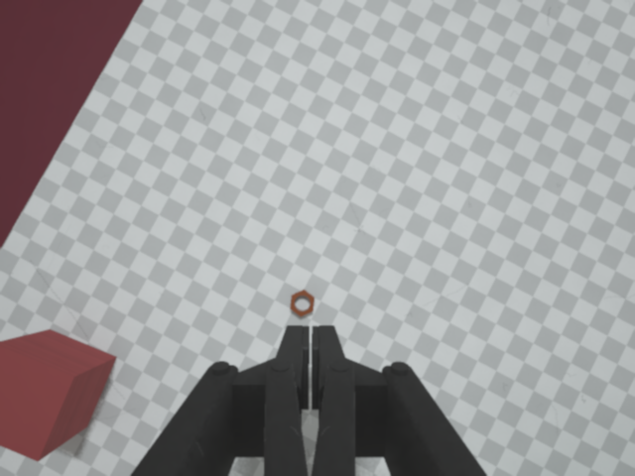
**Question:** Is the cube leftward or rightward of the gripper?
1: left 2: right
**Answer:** 1

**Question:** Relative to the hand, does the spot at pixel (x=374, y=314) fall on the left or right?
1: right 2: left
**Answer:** 1

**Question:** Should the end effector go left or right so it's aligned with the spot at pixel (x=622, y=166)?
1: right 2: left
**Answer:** 1

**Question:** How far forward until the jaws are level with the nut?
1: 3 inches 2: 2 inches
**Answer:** 1

